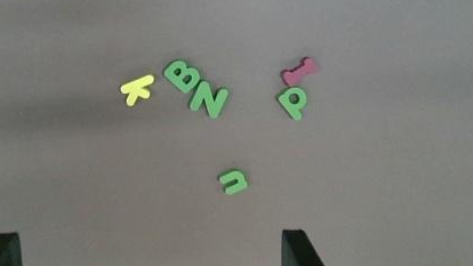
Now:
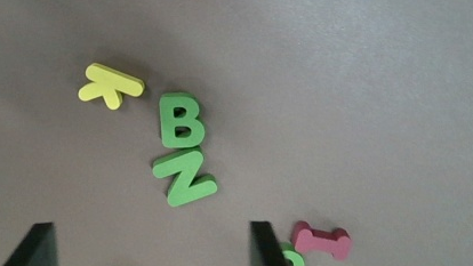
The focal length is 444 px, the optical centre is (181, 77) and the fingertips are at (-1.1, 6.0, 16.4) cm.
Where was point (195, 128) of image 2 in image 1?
[191, 72]
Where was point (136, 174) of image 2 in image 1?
[186, 117]
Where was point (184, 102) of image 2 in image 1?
[175, 65]
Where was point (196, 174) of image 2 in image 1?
[212, 93]
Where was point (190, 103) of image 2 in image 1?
[178, 63]
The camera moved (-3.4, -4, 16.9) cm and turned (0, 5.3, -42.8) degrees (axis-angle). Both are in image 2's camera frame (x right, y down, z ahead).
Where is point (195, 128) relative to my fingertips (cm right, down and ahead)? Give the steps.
Match in image 1: (191, 72)
Lens distortion: small
With the camera's turn undone = (191, 72) rotated by (0, -5.3, 42.8) degrees = (154, 65)
Shift in y = 65 − 128 = -63 px
Pixels from centre = 65 − 77 = -12 px
Depth = (focal length × move down − pixels from centre × move ahead) / shift = (444 × (-4) − (-12) × 16.9) / (-63) = (-1776 − (-202.8)) / (-63) = -1573.2 / (-63) = 25.0 cm
Right of the camera = (x − centre x) × depth / focal length = (195 − 181) × 25.0 / 444 = 0.8 cm
Down from the camera = (y − centre y) × depth / focal length = (128 − 77) × 25.0 / 444 = 2.9 cm
From the fingertips = (right, down, depth) − fingertips = (0.8, 2.9, 25.0) − (-1.1, 6.0, 16.4) = (1.9, -3.1, 8.6) cm
Would closing now pinch that exact spot? no
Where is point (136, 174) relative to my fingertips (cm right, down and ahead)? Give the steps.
Match in image 1: (186, 117)
Lens distortion: small
With the camera's turn undone = (186, 117) rotated by (0, -5.3, 42.8) degrees = (120, 95)
Shift in y = 95 − 174 = -79 px
Pixels from centre = 95 − 77 = 18 px
Depth = (focal length × move down − pixels from centre × move ahead) / shift = (444 × (-4) − 18 × 16.9) / (-79) = (-1776 − 304.2) / (-79) = -2080.2 / (-79) = 26.3 cm
Right of the camera = (x − centre x) × depth / focal length = (136 − 181) × 26.3 / 444 = -2.7 cm
Down from the camera = (y − centre y) × depth / focal length = (174 − 77) × 26.3 / 444 = 5.7 cm
From the fingertips = (right, down, depth) − fingertips = (-2.7, 5.7, 26.3) − (-1.1, 6.0, 16.4) = (-1.6, -0.3, 9.9) cm
Would closing now pinch that exact spot? no
